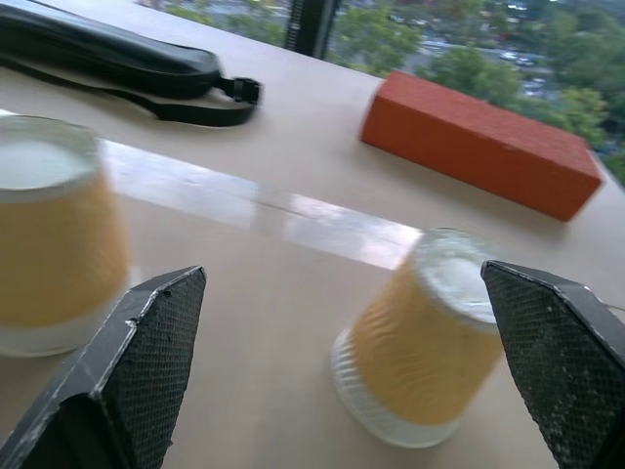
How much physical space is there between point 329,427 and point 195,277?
0.114 m

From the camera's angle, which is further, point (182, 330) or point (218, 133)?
point (218, 133)

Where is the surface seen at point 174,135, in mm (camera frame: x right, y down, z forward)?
(-119, -89, 340)

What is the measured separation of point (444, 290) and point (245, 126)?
0.293 m

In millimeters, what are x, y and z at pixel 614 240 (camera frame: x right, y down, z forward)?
(295, 6, 364)

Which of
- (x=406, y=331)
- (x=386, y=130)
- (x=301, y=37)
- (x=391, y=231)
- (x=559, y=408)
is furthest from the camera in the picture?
(x=301, y=37)

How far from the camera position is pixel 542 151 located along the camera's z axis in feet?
1.216

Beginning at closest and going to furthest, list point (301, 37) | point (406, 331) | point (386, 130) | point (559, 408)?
point (559, 408)
point (406, 331)
point (386, 130)
point (301, 37)

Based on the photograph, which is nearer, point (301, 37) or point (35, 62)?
point (35, 62)

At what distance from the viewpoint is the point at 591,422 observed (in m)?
0.063

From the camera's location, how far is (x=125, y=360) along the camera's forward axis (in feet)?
0.198

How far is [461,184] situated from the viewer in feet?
1.276

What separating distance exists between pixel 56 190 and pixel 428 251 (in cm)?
14.9

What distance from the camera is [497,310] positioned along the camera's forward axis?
96 millimetres

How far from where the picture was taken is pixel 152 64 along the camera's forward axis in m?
0.368

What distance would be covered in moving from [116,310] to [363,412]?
5.47 inches

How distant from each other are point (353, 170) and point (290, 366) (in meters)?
0.220

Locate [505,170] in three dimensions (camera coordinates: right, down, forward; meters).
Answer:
(0.194, -0.063, 0.375)

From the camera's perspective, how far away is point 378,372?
172 millimetres

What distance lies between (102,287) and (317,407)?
4.48 inches

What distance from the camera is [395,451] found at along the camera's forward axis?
166 mm

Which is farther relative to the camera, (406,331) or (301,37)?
(301,37)

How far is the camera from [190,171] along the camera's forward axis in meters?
0.303
